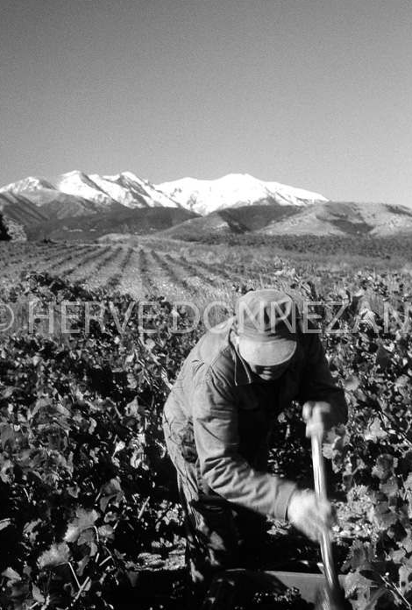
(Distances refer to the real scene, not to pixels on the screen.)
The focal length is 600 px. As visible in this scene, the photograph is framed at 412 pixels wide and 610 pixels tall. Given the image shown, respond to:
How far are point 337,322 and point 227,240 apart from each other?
41.7 m

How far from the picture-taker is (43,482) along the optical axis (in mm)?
2074

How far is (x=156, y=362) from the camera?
4.01m

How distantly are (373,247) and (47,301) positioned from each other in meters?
30.3

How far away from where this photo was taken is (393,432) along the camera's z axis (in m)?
2.70

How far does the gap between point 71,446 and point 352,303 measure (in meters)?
2.93

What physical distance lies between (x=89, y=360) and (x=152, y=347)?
1.47 ft

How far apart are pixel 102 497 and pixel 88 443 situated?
28cm

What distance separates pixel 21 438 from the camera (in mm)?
2288

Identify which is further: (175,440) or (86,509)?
(175,440)

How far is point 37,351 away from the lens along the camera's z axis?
447 cm

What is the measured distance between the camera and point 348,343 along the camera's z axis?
444cm

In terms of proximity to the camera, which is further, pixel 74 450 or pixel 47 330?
pixel 47 330

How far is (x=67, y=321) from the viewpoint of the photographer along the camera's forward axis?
456 centimetres

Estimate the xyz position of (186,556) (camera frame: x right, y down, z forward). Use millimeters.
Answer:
(-83, 1054, 2472)

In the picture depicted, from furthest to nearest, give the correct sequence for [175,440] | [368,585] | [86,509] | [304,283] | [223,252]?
[223,252] → [304,283] → [175,440] → [86,509] → [368,585]

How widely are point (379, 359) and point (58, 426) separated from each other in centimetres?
157

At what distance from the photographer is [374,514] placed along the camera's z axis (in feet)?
5.64

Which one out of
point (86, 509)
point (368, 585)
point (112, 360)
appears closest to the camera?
point (368, 585)

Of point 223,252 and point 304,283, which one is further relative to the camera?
point 223,252

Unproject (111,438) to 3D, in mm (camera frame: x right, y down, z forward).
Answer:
(-397, 564, 2498)

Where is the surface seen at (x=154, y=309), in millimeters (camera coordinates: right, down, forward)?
(-456, 43, 5292)

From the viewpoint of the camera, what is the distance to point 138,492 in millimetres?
2237
